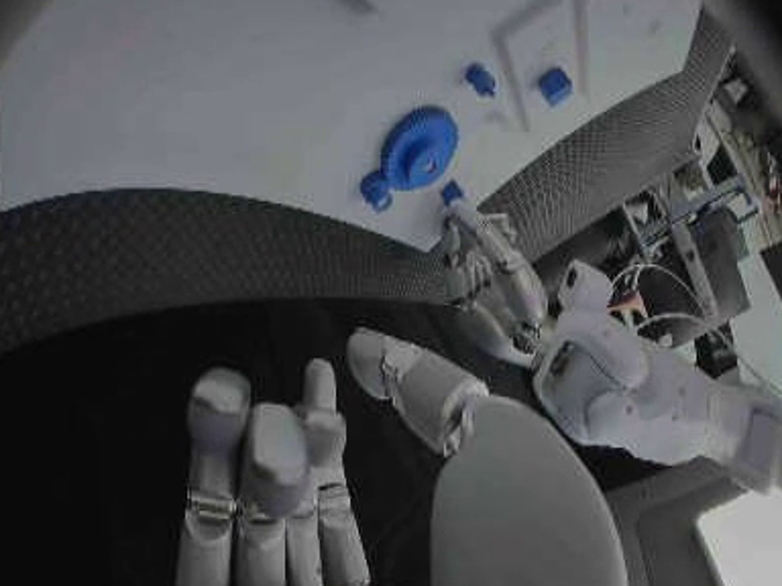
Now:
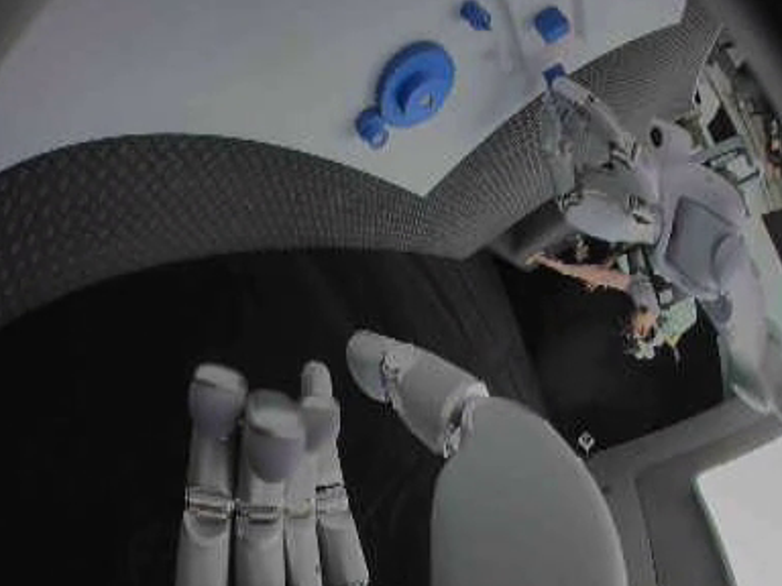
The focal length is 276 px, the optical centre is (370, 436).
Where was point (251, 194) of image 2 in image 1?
[260, 248]
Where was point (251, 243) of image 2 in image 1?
[258, 292]
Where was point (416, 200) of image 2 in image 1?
[419, 255]
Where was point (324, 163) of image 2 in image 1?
[331, 222]
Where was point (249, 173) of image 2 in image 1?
[258, 230]
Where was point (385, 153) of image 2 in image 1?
[389, 214]
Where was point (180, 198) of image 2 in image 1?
[191, 249]
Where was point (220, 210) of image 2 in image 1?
[230, 262]
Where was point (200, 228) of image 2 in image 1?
[210, 278]
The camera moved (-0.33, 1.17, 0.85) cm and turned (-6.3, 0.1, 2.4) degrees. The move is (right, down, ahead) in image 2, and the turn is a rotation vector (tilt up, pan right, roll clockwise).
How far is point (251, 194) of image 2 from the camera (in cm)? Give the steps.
Match in image 1: (260, 248)
Lens distortion: too large to triangulate
Depth by eye: about 16.8 cm
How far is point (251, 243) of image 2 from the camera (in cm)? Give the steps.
Match in image 1: (258, 292)
Lens distortion: too large to triangulate
Depth by eye: about 22.0 cm
